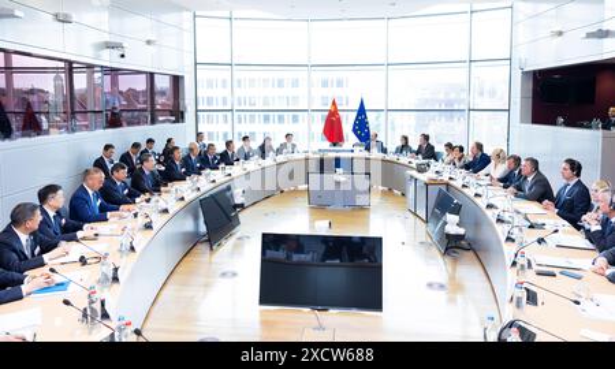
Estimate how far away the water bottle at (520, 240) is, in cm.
459.8
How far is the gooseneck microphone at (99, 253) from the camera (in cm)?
368.5
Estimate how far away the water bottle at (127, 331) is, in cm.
274.0
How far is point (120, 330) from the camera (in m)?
2.711
